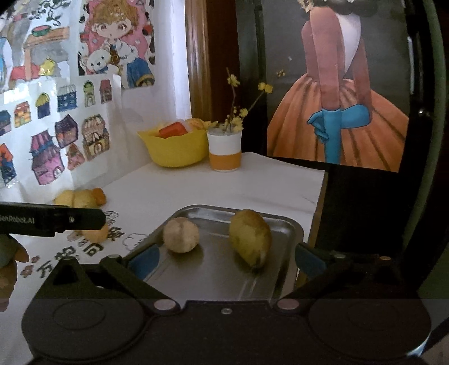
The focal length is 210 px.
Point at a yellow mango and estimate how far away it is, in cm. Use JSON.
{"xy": [250, 241], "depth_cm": 23.1}
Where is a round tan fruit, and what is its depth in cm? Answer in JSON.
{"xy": [181, 234], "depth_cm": 25.7}
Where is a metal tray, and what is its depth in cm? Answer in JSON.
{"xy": [213, 278], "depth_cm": 23.2}
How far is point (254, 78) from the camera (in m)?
0.713
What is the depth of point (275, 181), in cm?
45.2
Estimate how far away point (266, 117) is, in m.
0.778
